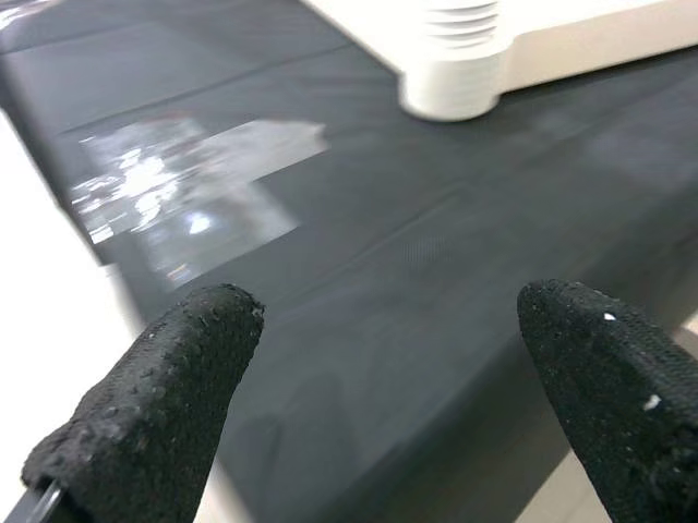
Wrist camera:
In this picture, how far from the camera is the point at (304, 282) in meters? It's roughly 0.190m from the lens.
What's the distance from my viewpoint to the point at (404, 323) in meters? Depth: 0.172m.
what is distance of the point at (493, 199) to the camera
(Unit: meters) Approximately 0.222m.
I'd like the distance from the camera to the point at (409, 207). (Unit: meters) Around 0.221m.
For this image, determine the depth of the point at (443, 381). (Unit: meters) It's 0.157m away.
